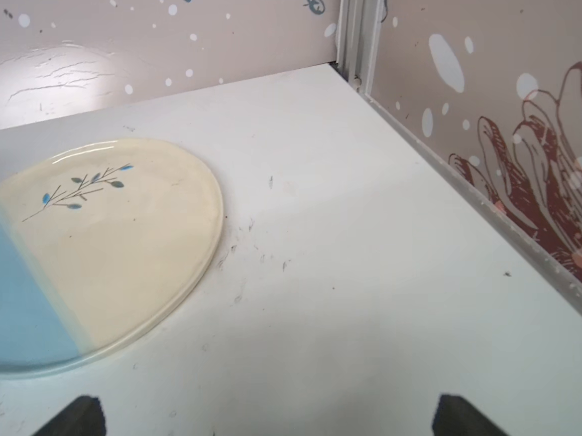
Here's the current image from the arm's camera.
What's the distance to the flat cream-and-blue plate @ (77,257) from the camera position?
roughly 22.8 centimetres
